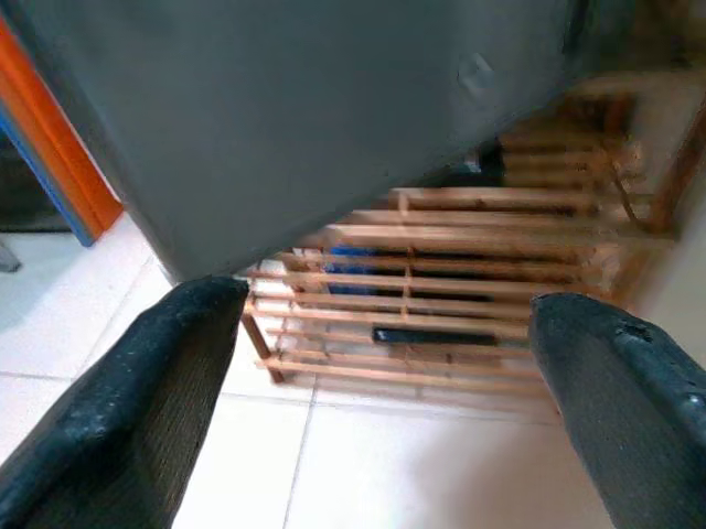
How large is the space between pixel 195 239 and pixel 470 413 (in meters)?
0.662

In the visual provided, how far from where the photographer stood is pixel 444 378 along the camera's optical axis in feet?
2.786

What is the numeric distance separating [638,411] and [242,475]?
0.818m

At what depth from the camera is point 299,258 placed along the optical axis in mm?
814

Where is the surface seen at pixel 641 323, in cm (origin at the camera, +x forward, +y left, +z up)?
(7.4, -4.8, -1.1)

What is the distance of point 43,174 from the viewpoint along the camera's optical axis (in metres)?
1.098

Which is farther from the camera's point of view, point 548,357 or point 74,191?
point 74,191

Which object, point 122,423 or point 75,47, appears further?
point 75,47

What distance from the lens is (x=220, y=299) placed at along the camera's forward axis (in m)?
0.086

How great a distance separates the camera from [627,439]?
0.068 meters

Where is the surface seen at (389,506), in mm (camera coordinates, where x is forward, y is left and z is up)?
(715, -58, -397)

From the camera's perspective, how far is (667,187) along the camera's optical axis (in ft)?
1.571

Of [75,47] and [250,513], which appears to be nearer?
[75,47]

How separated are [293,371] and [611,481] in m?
0.866

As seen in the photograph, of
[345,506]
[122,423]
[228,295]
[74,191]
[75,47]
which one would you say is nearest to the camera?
[122,423]

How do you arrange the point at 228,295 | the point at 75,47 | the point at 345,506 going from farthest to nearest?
the point at 345,506, the point at 75,47, the point at 228,295

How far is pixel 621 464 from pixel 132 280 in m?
1.213

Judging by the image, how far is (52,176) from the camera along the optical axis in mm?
1111

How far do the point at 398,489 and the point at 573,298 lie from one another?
2.437ft

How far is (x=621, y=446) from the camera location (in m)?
0.070

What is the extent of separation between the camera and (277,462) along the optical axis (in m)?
0.777

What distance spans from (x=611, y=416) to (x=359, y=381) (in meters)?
0.824

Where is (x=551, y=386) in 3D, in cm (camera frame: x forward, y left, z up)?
(9.4, -4.1, -2.7)
